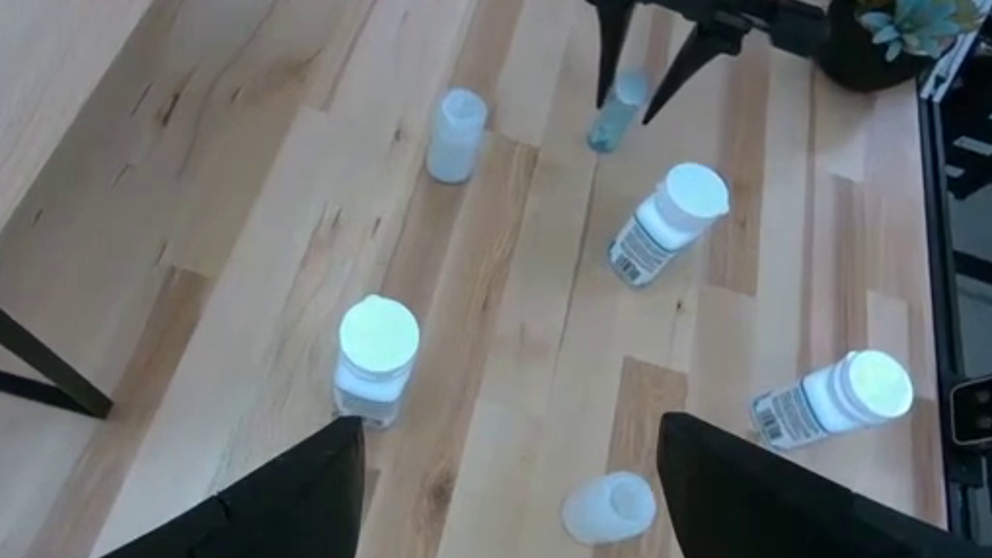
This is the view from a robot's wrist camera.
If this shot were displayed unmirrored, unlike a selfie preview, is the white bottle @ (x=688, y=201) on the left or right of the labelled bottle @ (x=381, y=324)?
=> right
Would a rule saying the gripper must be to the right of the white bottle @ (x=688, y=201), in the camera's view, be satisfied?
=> no
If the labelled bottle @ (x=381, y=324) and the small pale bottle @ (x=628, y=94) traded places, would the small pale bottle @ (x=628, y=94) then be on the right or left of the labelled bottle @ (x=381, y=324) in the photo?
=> left
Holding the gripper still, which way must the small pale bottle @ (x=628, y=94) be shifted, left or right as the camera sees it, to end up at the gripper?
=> left
